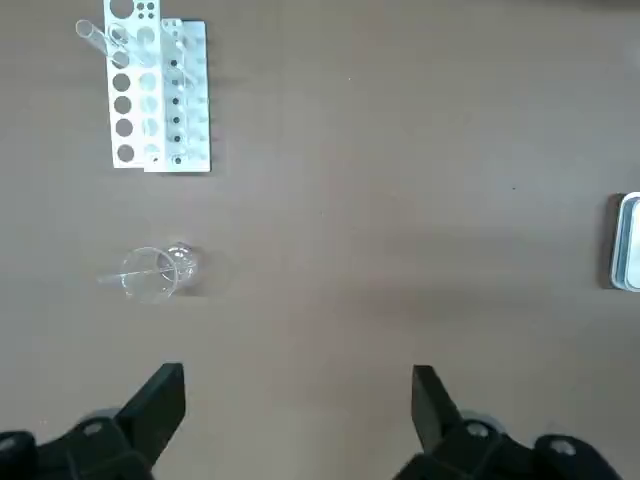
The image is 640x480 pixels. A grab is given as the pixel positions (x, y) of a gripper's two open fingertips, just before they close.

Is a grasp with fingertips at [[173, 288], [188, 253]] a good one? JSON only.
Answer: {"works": false, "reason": "finger_hits_object"}

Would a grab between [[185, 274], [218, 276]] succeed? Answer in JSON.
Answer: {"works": false, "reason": "misses"}

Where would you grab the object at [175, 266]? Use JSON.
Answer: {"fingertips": [[174, 250], [174, 299]]}

